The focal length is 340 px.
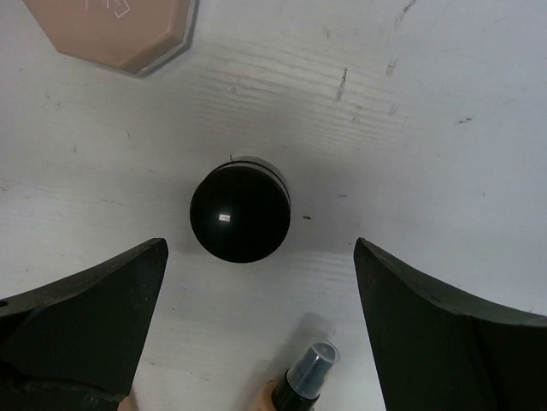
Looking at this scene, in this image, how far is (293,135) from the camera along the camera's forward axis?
16.8 centimetres

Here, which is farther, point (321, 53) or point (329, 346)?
point (329, 346)

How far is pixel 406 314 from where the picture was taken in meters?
0.095

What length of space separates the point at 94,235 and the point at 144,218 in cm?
3.1

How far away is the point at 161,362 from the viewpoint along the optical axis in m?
0.208

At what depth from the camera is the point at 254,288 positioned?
19.2cm

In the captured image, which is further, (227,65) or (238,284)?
(238,284)

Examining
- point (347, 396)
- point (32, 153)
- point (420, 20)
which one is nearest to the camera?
point (420, 20)

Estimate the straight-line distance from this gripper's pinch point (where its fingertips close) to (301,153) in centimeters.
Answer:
5.4

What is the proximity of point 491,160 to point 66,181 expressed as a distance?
0.223 meters

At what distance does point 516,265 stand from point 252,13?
19.1 centimetres

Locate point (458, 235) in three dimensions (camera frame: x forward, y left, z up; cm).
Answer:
(18.0, -10.0, -1.3)

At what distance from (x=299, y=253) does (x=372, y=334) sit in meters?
0.068

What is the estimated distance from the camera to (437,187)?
0.568 feet

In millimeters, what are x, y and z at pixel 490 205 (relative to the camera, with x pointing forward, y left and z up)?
(175, -114, 3)

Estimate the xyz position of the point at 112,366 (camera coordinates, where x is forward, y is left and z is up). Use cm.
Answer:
(10.2, 5.0, -4.8)

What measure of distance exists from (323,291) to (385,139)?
3.51 inches

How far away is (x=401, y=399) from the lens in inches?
3.86

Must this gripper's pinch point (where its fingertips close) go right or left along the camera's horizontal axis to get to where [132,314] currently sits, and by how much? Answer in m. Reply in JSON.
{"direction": "left", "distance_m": 0.043}

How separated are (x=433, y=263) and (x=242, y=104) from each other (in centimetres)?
13.4

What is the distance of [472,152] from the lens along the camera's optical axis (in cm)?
16.8

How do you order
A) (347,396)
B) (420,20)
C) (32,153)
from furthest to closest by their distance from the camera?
(347,396)
(32,153)
(420,20)

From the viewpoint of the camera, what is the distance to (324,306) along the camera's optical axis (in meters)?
0.194

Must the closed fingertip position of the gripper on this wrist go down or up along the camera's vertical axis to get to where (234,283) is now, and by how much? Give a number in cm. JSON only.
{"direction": "down", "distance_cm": 2.5}

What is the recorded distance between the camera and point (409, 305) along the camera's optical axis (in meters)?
0.092

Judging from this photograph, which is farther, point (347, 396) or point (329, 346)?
point (347, 396)

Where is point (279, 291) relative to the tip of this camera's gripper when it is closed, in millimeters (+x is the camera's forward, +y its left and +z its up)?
(43, -9, -30)
